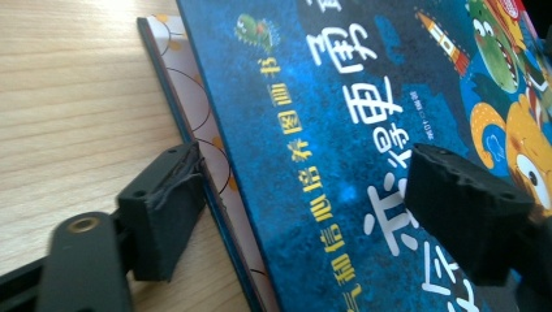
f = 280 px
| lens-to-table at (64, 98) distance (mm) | 102 |
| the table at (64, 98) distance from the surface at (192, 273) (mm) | 78 |
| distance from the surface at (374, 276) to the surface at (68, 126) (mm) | 117 |
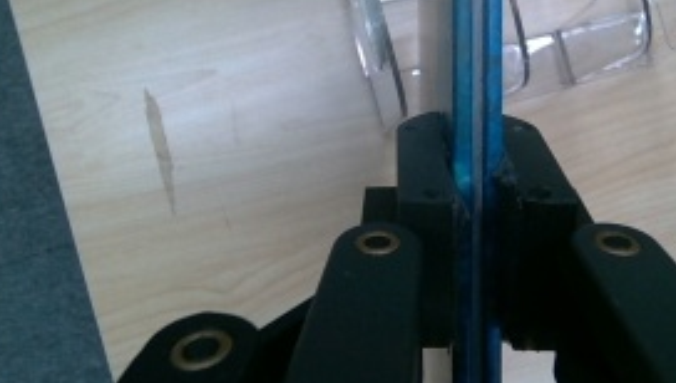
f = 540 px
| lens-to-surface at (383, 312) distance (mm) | 64 |
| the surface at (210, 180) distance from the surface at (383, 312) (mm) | 364 |
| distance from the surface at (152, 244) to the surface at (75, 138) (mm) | 94 |
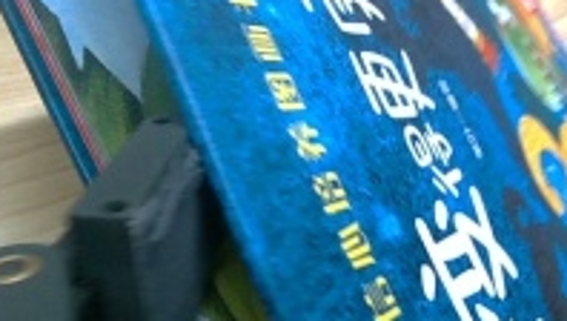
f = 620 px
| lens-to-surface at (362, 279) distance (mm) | 104 |
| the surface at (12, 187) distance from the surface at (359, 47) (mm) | 114 |
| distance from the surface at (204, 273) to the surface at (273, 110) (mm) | 29 |
